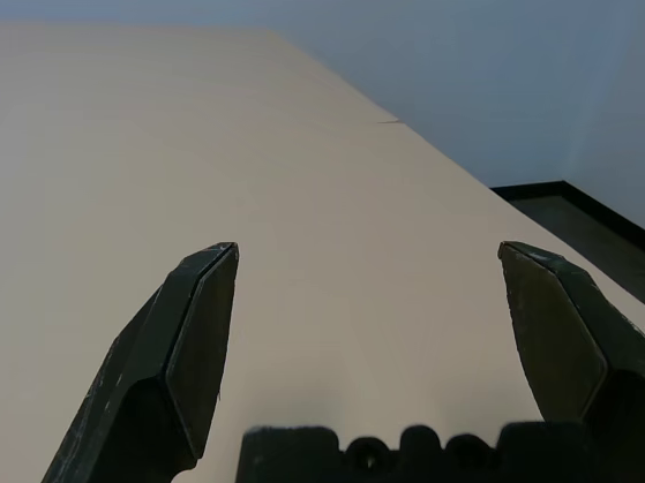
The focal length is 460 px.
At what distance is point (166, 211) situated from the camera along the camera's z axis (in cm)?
31.2

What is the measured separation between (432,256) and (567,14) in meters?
1.289

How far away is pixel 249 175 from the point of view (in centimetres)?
36.6

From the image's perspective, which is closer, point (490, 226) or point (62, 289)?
point (62, 289)

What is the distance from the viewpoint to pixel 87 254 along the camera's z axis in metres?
0.267

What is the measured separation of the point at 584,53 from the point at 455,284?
55.07 inches

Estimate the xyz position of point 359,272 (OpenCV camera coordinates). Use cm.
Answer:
(2.2, 1.8, 26.6)

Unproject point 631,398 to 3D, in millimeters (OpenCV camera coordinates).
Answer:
(51, 26, 73)

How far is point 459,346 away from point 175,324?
0.549ft

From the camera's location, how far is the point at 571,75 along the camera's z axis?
1.353m

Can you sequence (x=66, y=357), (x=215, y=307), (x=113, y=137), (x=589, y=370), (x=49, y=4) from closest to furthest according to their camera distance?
(x=589, y=370), (x=215, y=307), (x=66, y=357), (x=113, y=137), (x=49, y=4)

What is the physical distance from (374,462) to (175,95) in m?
0.545

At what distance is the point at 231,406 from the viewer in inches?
7.35

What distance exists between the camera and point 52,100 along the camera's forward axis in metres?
0.496

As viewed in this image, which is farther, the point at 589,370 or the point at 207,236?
the point at 207,236

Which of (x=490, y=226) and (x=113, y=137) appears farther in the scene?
(x=113, y=137)

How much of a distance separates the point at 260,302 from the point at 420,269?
9.8cm

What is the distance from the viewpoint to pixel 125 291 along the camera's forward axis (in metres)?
0.241

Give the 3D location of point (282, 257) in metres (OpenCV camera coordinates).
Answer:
(-0.024, 0.010, 0.274)

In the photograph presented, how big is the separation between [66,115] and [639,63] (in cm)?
152.5

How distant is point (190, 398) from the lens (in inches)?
3.52

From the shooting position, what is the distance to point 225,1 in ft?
2.972

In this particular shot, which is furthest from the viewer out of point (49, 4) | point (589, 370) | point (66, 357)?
point (49, 4)
